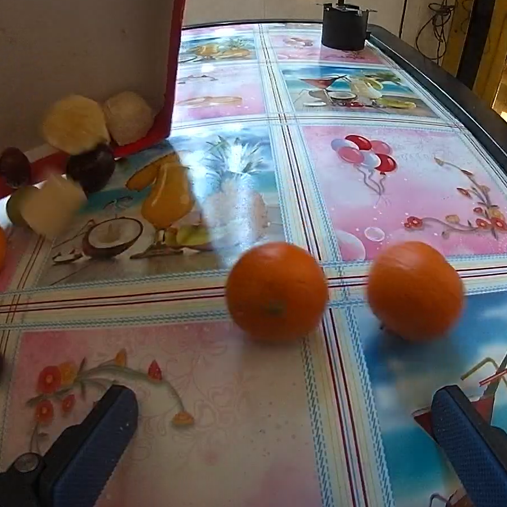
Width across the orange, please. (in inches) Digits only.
1.3
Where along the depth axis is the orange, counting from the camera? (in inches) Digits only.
4.1
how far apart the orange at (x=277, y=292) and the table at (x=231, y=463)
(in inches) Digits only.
2.1
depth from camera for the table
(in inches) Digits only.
3.8
